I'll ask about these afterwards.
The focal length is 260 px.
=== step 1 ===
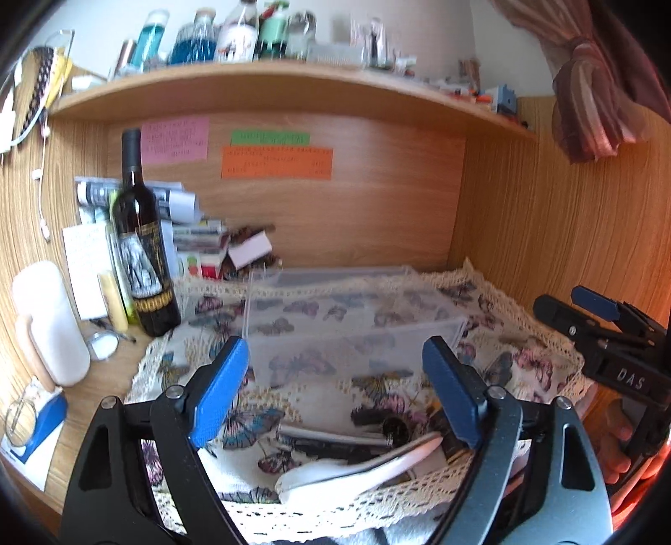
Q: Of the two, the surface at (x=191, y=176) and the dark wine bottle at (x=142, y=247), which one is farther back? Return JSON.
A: {"value": "surface at (x=191, y=176)"}
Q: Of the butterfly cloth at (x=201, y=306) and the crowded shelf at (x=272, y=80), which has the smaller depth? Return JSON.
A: {"value": "crowded shelf"}
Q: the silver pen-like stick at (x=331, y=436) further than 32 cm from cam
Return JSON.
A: {"value": false}
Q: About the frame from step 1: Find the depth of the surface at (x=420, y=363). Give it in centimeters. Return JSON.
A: {"value_cm": 29.4}
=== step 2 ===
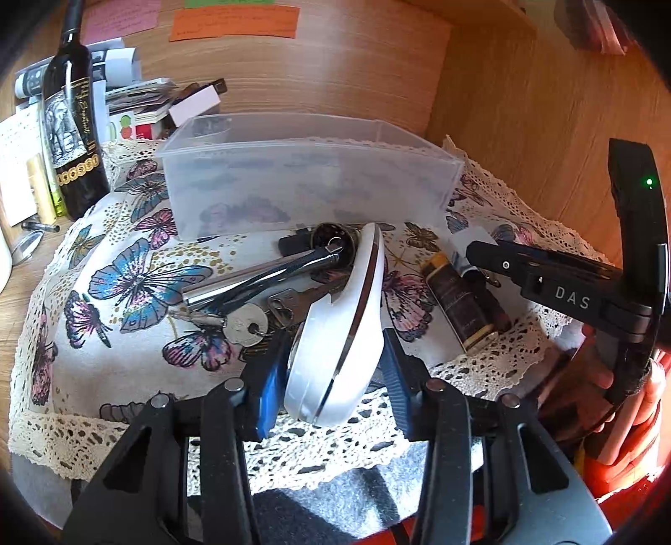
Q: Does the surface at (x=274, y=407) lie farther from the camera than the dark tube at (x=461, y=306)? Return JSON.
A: {"value": false}
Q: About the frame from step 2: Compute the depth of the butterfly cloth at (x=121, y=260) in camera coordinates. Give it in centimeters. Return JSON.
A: {"value_cm": 14.5}
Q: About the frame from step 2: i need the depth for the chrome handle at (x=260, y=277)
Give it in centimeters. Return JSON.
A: {"value_cm": 14.8}
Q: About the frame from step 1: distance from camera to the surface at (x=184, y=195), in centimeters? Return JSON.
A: {"value_cm": 30.9}
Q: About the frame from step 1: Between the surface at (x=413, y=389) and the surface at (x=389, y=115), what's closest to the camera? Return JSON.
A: {"value": "surface at (x=413, y=389)"}
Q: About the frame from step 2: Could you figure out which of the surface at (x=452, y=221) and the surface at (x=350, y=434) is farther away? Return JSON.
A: {"value": "surface at (x=452, y=221)"}
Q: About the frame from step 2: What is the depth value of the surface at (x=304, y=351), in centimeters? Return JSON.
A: {"value_cm": 8.8}
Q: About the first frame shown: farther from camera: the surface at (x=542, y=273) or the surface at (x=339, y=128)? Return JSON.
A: {"value": "surface at (x=339, y=128)"}
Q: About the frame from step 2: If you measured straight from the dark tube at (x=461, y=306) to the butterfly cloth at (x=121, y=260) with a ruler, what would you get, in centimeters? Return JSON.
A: {"value_cm": 24.2}
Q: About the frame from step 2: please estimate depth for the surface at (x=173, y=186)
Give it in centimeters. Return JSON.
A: {"value_cm": 14.3}
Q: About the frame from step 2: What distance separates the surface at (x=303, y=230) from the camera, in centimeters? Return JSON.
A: {"value_cm": 20.4}
